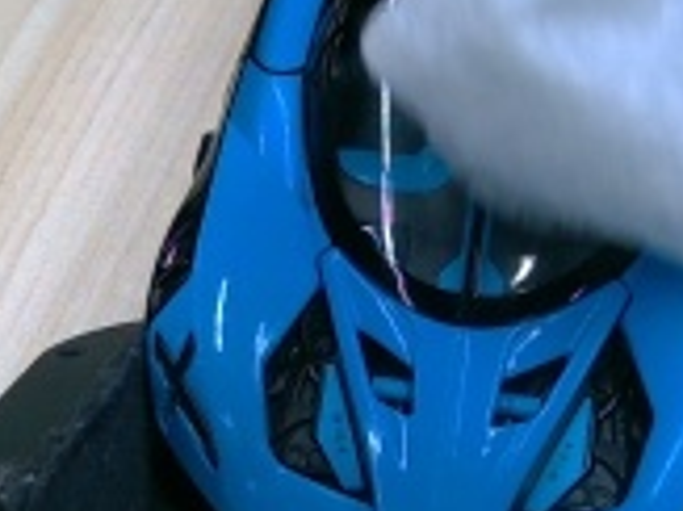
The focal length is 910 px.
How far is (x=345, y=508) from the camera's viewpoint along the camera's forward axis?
0.079 metres

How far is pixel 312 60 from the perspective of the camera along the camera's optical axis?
0.323 ft

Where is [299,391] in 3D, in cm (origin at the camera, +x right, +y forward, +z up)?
(-0.4, 8.3, -1.2)

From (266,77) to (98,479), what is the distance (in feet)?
0.152

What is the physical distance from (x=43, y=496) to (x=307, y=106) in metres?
0.048

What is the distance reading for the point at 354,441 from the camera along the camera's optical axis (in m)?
0.081

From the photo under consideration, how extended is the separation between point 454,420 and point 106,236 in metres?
0.068

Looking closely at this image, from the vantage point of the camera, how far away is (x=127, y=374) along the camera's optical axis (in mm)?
83

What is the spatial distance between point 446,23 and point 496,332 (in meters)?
0.029

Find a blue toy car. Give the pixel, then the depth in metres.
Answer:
(458, 387), 0.081 metres

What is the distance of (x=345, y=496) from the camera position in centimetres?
7.9

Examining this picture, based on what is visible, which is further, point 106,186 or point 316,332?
point 106,186

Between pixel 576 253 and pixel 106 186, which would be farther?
pixel 106 186

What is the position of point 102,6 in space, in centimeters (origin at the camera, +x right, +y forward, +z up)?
(-3.9, 15.5, 4.1)

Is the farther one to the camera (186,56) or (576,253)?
(186,56)

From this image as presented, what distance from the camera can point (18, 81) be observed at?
0.484 feet

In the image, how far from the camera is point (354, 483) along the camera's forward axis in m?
0.079

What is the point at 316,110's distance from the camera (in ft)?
0.309
